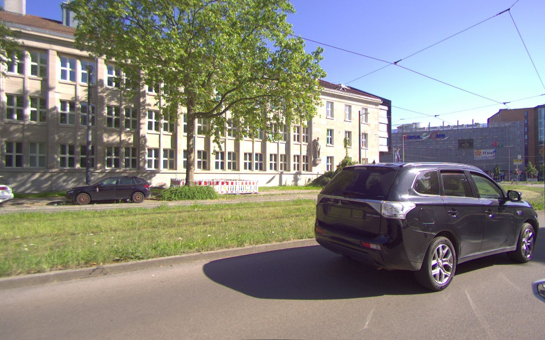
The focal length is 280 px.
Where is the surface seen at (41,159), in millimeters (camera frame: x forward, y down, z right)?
(22720, -984, -18946)

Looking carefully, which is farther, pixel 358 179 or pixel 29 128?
pixel 29 128

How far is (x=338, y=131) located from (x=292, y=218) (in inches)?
1250

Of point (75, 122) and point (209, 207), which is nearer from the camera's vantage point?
point (209, 207)

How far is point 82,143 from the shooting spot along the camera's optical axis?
23.8 meters

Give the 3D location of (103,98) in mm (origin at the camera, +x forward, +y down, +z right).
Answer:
(24548, -6259, -15029)

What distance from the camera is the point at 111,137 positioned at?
81.4 feet

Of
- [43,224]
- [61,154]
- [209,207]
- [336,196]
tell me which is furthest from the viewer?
[61,154]

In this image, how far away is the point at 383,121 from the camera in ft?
251

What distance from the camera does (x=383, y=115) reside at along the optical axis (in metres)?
76.3

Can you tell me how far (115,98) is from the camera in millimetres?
25008

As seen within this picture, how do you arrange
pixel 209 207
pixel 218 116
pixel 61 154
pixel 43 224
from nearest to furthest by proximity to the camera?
pixel 43 224 → pixel 209 207 → pixel 218 116 → pixel 61 154

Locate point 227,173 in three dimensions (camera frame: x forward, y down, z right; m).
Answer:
(29.87, 0.19, -5.03)

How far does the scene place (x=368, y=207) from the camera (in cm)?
317

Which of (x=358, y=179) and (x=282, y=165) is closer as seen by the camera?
(x=358, y=179)

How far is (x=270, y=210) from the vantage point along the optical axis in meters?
9.45

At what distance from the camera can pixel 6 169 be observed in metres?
21.0

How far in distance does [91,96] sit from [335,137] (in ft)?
90.6

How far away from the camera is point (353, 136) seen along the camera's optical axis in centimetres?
3945

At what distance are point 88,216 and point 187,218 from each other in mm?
2880

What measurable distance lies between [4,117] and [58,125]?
3348mm

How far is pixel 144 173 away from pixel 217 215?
66.3 feet

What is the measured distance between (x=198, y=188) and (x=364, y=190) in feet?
53.8
